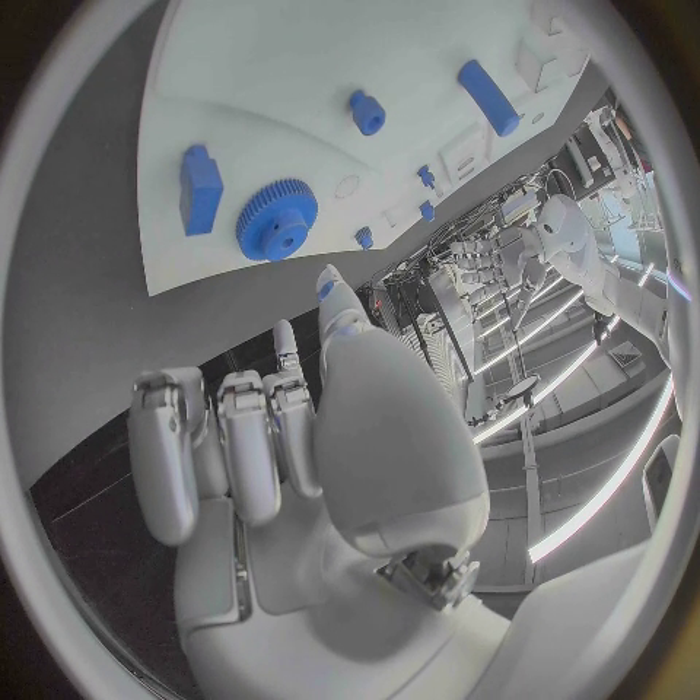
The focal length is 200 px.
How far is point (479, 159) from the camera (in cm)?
17.3
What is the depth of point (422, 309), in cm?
149.0
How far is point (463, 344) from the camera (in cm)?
67.6
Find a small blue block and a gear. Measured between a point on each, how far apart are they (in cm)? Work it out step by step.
Small blue block: pixel (199, 188), depth ≈ 4.9 cm
Gear: pixel (279, 219), depth ≈ 10.8 cm
Offset in the image plane ≈ 2.2 cm
Depth offset = 10.8 - 4.9 = 5.9 cm
Straight-line distance = √(offset in the image plane² + depth offset²) = √(2.2² + 5.9²) = 6.3 cm
